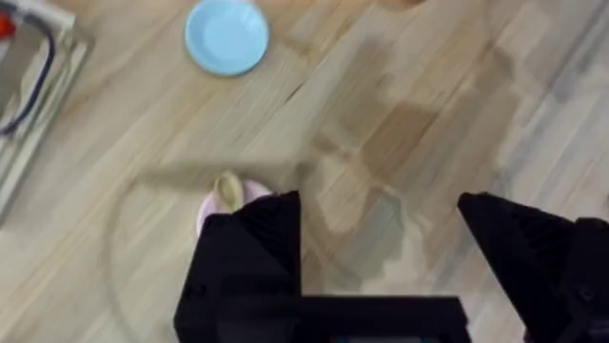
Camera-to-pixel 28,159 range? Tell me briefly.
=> The depth is 29.3 centimetres.
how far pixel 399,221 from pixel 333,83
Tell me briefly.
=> About 15.8 centimetres apart.
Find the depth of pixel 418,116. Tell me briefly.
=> About 37.5 centimetres.
